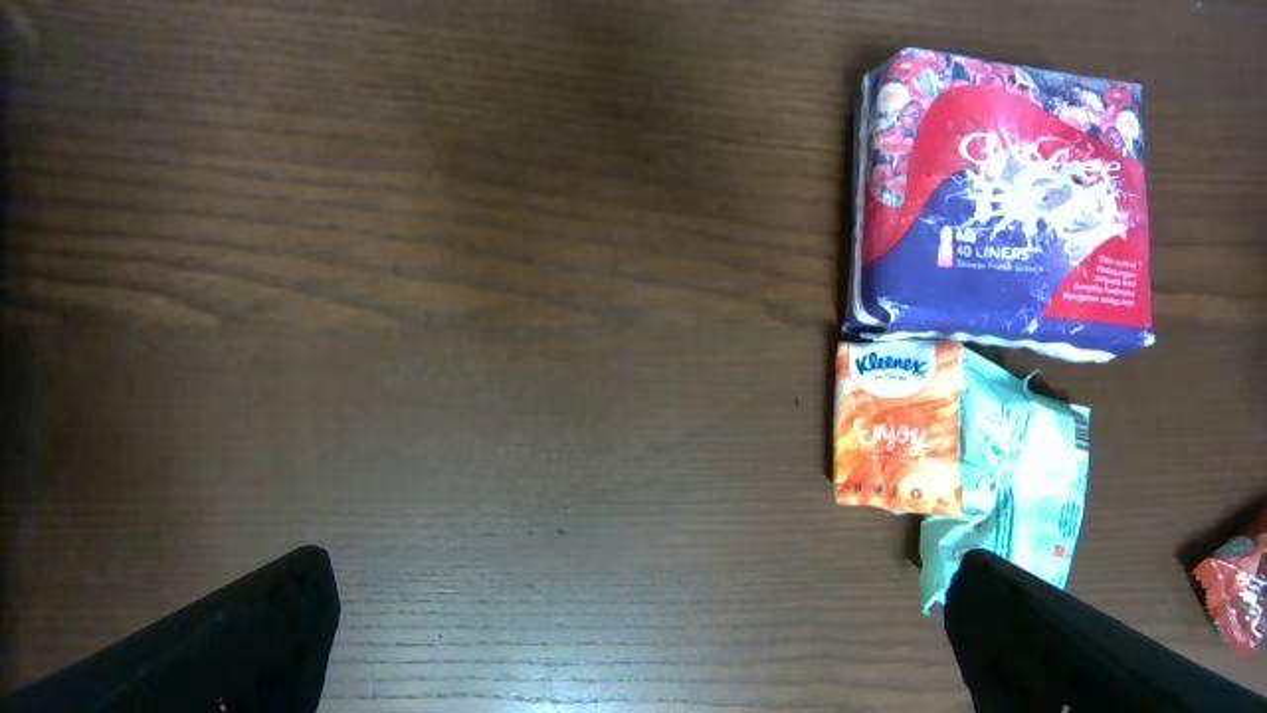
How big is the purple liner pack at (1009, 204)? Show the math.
True span ≈ 12.6 cm
Edges: (855, 196), (1147, 213)
Apparent span = √((1147 - 855)² + (213 - 196)²) = 292 px
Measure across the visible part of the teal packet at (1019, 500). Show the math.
True span ≈ 5.7 cm
Edges: (962, 486), (1081, 516)
Apparent span = √((1081 - 962)² + (516 - 486)²) = 123 px
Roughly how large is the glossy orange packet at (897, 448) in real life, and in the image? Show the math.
True span ≈ 7.4 cm
Edges: (896, 512), (901, 341)
Apparent span = √((901 - 896)² + (512 - 341)²) = 171 px
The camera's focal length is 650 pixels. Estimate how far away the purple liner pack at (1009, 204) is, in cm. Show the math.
Depth = focal length × true span / apparent span = 650 × 12.6 / 292 = 28.0 cm
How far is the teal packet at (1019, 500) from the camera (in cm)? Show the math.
Depth = focal length × true span / apparent span = 650 × 5.7 / 123 = 30.1 cm
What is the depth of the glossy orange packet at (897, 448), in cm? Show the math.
Depth = focal length × true span / apparent span = 650 × 7.4 / 171 = 28.1 cm
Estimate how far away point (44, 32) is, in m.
0.269
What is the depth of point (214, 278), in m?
0.272
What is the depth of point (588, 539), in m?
0.287
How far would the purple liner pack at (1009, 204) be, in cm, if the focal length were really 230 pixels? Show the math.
Depth = focal length × true span / apparent span = 230 × 12.6 / 292 = 9.9 cm
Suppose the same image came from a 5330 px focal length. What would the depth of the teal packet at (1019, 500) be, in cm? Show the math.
Depth = focal length × true span / apparent span = 5330 × 5.7 / 123 = 247.0 cm
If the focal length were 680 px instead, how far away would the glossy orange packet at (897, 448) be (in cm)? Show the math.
Depth = focal length × true span / apparent span = 680 × 7.4 / 171 = 29.4 cm
